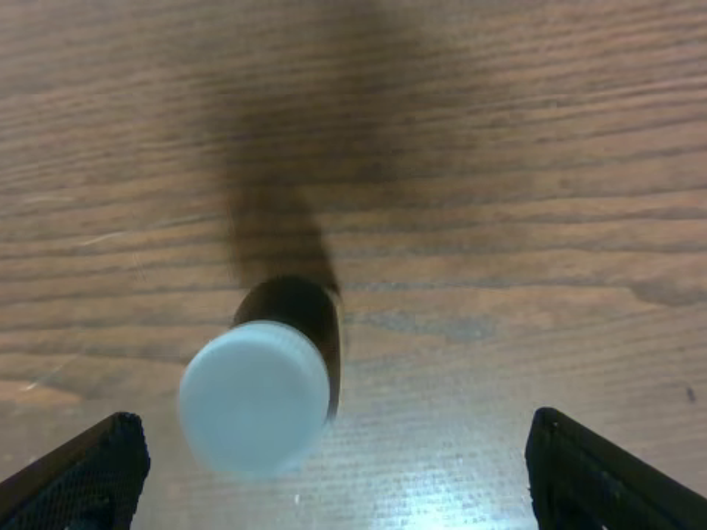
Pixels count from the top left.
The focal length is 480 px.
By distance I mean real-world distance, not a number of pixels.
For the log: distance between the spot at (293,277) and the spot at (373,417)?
About 6.8 centimetres

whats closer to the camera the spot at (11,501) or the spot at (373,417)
The spot at (11,501)

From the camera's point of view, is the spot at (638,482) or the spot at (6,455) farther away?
The spot at (6,455)

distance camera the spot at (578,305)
About 20.2 centimetres

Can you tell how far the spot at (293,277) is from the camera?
About 20.5 centimetres

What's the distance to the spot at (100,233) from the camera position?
About 20.7 centimetres

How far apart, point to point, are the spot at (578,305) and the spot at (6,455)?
About 25.8 centimetres

